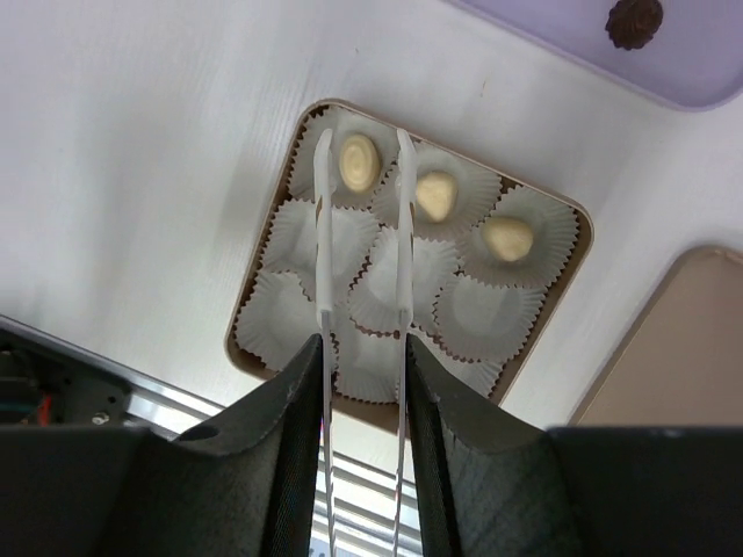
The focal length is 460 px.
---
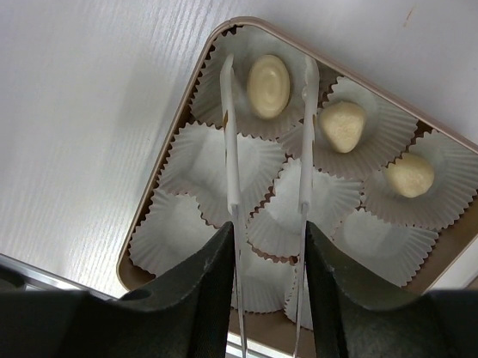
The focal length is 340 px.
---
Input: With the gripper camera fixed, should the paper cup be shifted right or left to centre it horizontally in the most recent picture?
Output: left
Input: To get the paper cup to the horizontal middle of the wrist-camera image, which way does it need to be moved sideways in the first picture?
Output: left
